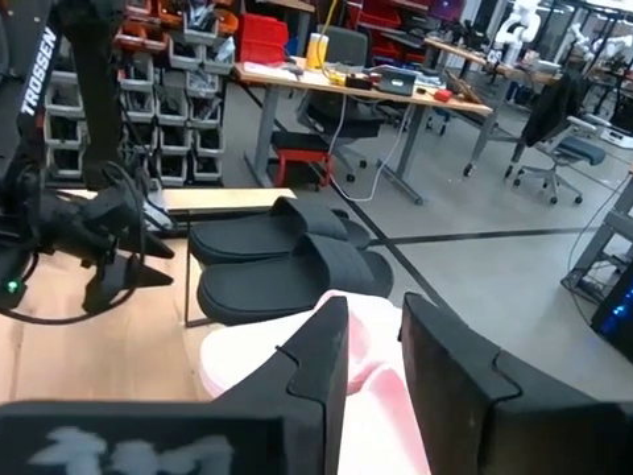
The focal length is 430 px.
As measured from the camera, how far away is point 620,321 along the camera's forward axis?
7.238 ft

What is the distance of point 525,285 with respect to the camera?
257.0cm

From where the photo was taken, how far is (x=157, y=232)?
75.9 centimetres

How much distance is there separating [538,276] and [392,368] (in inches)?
107.50

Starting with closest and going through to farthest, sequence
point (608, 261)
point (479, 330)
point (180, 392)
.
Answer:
point (180, 392)
point (479, 330)
point (608, 261)

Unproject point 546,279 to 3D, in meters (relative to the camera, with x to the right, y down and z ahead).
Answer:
(1.492, 0.269, 2.700)

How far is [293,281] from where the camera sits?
18.86 inches

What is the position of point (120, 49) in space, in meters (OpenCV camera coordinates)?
(-0.905, -0.871, 2.002)

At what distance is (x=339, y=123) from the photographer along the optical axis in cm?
282.4

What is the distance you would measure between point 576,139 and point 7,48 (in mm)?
4485

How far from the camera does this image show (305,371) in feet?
0.216

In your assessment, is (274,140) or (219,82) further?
(274,140)

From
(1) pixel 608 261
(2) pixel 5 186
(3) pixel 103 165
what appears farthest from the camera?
(1) pixel 608 261

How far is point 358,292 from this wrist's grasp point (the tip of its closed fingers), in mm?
357

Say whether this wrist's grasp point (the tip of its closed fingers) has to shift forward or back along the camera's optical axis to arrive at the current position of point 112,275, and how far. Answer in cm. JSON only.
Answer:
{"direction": "forward", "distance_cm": 36.6}

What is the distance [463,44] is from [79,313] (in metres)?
4.592

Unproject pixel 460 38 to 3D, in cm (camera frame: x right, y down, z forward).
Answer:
(148.0, -203.1, 430.6)

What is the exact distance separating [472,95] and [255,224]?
297.6cm

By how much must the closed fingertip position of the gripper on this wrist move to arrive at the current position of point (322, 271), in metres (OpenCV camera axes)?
(-0.007, 0.020, 0.395)

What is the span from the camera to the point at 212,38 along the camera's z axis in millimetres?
2061

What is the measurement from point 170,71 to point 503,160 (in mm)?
3543

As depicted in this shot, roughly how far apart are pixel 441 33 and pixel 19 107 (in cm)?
484.1

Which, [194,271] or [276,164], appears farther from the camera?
[276,164]

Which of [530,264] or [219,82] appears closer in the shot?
[219,82]

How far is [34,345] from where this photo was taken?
539 millimetres

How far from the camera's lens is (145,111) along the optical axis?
2.165m

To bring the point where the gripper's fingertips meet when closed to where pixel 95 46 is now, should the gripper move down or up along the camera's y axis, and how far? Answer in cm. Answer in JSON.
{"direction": "up", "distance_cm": 25.2}
